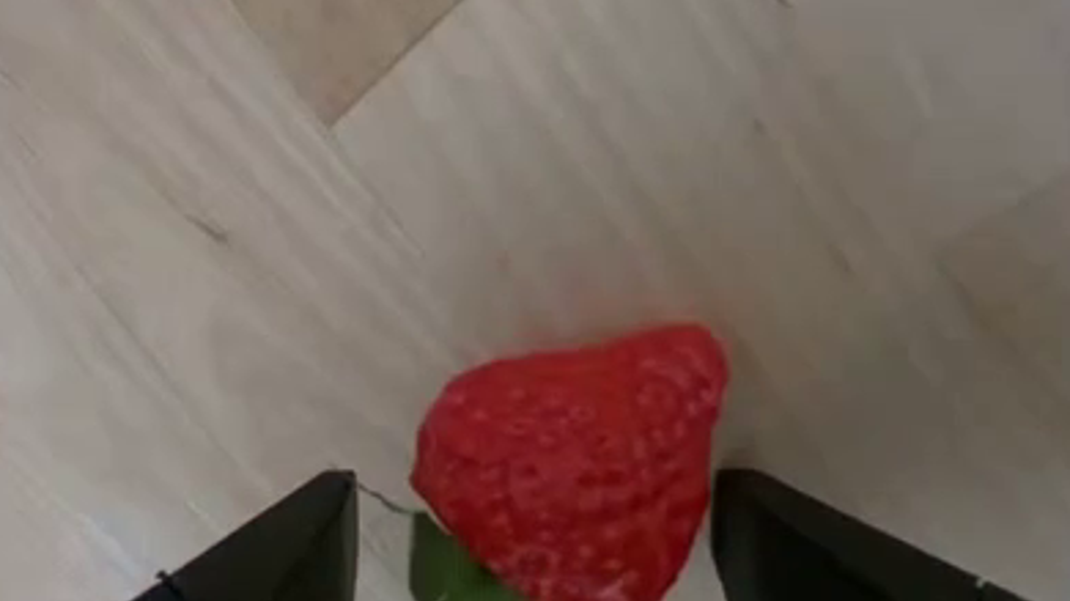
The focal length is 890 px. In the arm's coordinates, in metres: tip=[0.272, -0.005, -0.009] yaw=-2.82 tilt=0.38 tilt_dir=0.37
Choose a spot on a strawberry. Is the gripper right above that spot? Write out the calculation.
Strawberry: pixel (569, 473)
Going straight down, the gripper lands at: (534, 506)
Gap right in the image: about 0.008 m
Gap up in the image: about 0.014 m
Image right, in the arm's axes = (cos(yaw), sin(yaw)) = (cos(-2.82), sin(-2.82)) = (-0.949, -0.316)
Image up, in the arm's axes = (-sin(yaw), cos(yaw)) = (0.316, -0.949)
Move = gap right * image right + gap up * image up = 0.008 * (-0.949, -0.316) + 0.014 * (0.316, -0.949) = (-0.003, -0.016) m
Goal = tip + move = (0.272, -0.005) + (-0.003, -0.016) = (0.269, -0.021) m
Length of the move = sqrt((-0.003)^2 + (-0.016)^2) = 0.016 m
Lined up (within 0.02 m)? 0.016 < 0.02, so yes
